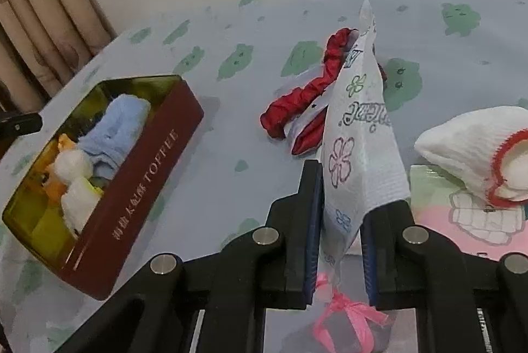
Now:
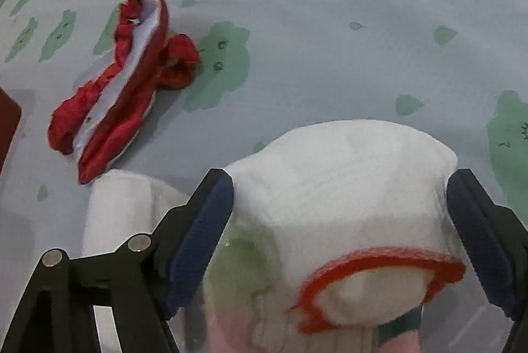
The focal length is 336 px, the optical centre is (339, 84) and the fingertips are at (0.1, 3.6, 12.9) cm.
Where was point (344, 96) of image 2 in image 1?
[485, 100]
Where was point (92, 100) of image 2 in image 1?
[312, 96]
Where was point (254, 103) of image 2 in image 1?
[428, 106]
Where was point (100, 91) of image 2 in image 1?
[319, 90]
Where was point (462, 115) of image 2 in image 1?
out of view
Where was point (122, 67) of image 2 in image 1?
[335, 77]
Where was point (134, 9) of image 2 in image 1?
[343, 40]
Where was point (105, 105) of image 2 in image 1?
[329, 97]
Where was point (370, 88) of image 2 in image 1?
[500, 95]
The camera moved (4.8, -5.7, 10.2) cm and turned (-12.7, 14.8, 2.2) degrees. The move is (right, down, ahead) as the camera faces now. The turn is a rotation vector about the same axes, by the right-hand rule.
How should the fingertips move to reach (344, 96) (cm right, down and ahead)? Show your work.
Match in image 1: (485, 100)
Lens distortion: small
With the camera's turn undone = (485, 100) rotated by (12.7, -14.8, -2.2) degrees = (391, 22)
Disparity in y = 22 - 96 = -74 px
Pixels from centre = 22 - 84 = -62 px
Depth = (focal length * move down - pixels from centre * move ahead) / disparity = (336 * (-5.7) - (-62) * 10.2) / (-74) = (-1915.2 - (-632.4)) / (-74) = -1282.8 / (-74) = 17.3 cm
Right of the camera = (x - centre x) * depth / focal length = (344 - 339) * 17.3 / 336 = 0.3 cm
Down from the camera = (y - centre y) * depth / focal length = (96 - 84) * 17.3 / 336 = 0.6 cm
Offset = (right, down, depth) - fingertips = (0.3, 0.6, 17.3) - (0.1, 3.6, 12.9) = (0.2, -3.0, 4.4) cm
Would the fingertips close on that exact spot? no
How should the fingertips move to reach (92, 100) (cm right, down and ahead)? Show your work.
Match in image 1: (312, 96)
Lens distortion: too large to triangulate
Depth ≈ 15.7 cm
Right of the camera ≈ -14.4 cm
Down from the camera ≈ 0.9 cm
Offset = (right, down, depth) - fingertips = (-14.4, 0.9, 15.7) - (0.1, 3.6, 12.9) = (-14.5, -2.7, 2.8) cm
Would the fingertips close on that exact spot? no
